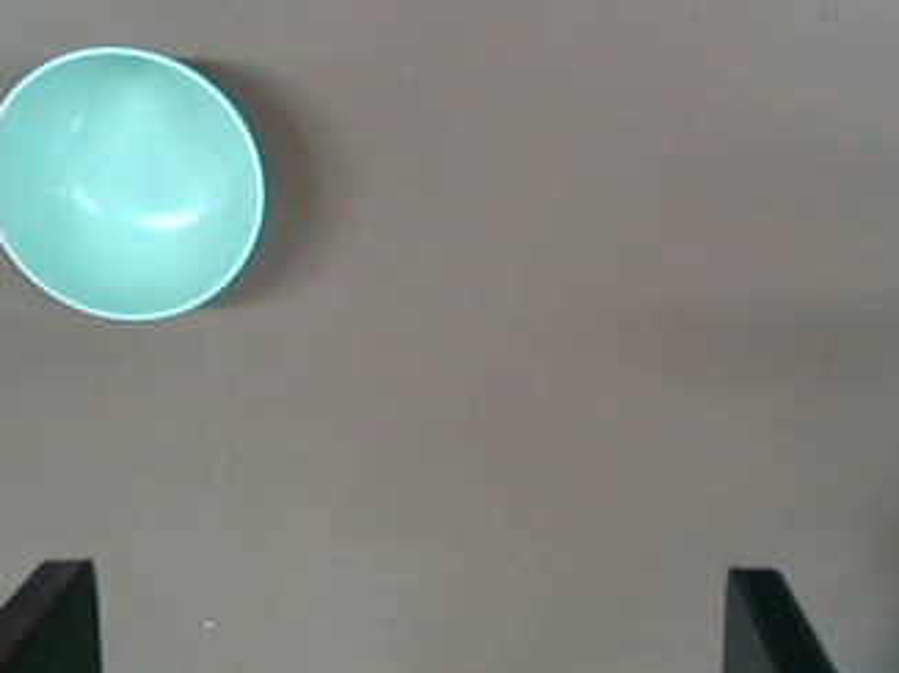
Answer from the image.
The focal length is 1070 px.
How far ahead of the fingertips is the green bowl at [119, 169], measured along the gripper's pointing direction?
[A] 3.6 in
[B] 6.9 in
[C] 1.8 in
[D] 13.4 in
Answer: D
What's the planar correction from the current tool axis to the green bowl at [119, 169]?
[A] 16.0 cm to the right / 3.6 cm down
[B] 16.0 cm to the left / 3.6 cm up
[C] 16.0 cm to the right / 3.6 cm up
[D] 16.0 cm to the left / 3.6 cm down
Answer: B
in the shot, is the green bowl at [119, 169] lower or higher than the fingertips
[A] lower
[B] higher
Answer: B
